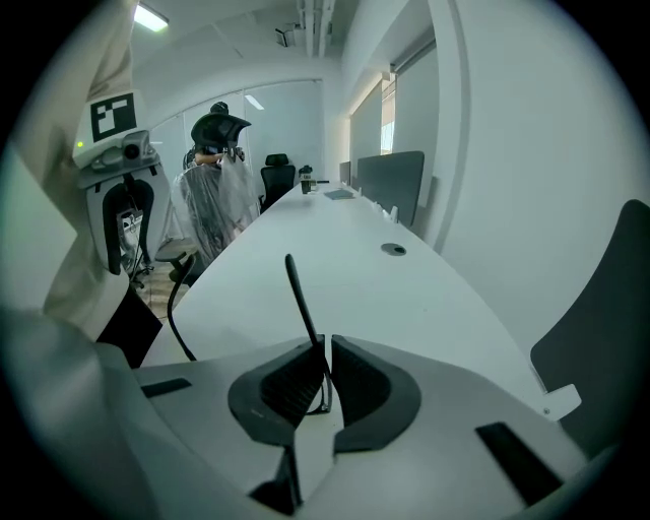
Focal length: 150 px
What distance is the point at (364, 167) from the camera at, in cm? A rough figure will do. It's roughly 87 cm from the lens.
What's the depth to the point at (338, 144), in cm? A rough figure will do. Approximately 193 cm.
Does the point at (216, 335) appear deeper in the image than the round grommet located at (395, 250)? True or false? False.
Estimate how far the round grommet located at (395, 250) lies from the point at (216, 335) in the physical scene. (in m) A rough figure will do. Around 0.43 m.
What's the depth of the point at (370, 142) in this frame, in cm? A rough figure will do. 121 cm.
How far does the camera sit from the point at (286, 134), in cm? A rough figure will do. I'd estimate 182 cm.
